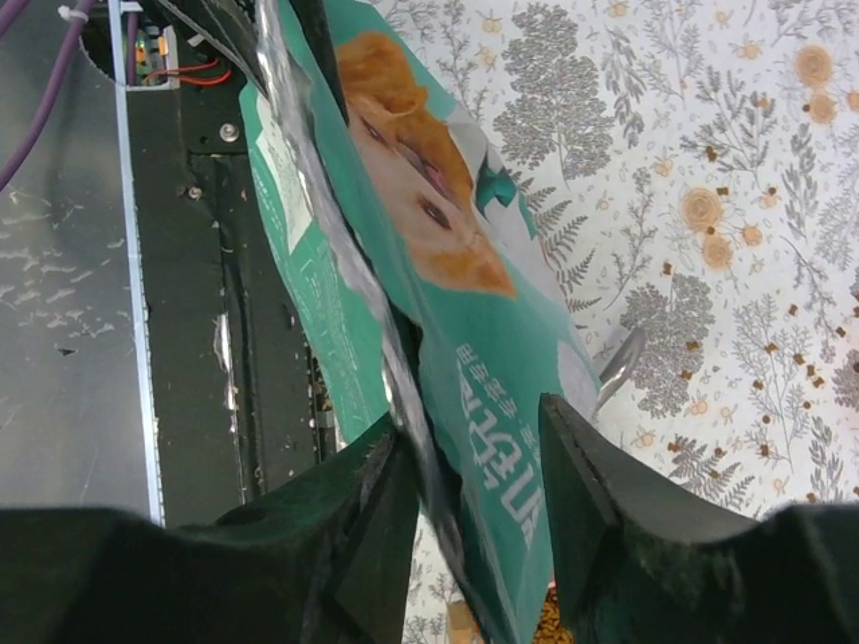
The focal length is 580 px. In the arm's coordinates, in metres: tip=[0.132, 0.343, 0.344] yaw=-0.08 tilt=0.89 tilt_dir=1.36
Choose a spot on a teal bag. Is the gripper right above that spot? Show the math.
Teal bag: at (434, 204)
Where the gripper would land: (465, 387)
Gap right in the image ~ -0.007 m
Gap up in the image ~ 0.065 m
Image right, in the arm's axes = (cos(yaw), sin(yaw)) = (cos(-0.08), sin(-0.08)) = (0.997, -0.080)
Image up, in the arm's axes = (-sin(yaw), cos(yaw)) = (0.080, 0.997)
Move = gap right * image right + gap up * image up = -0.007 * (0.997, -0.080) + 0.065 * (0.080, 0.997) = (-0.002, 0.065) m
Goal = tip + move = (0.132, 0.343) + (-0.002, 0.065) = (0.130, 0.408) m
Length of the move = sqrt((-0.002)**2 + 0.065**2) = 0.065 m
Lined up (within 0.02 m)? 0.065 >= 0.02, so no
